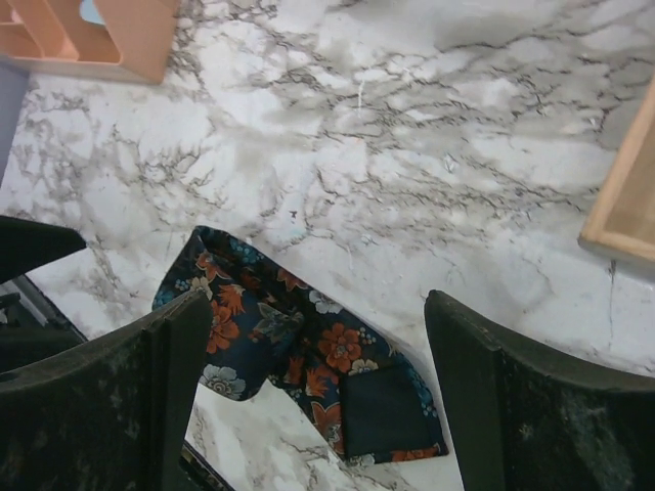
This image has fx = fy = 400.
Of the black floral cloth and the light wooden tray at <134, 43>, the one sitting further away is the light wooden tray.
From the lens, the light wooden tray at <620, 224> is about 18.6 cm away.
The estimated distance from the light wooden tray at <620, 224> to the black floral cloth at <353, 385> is 16.6 cm.
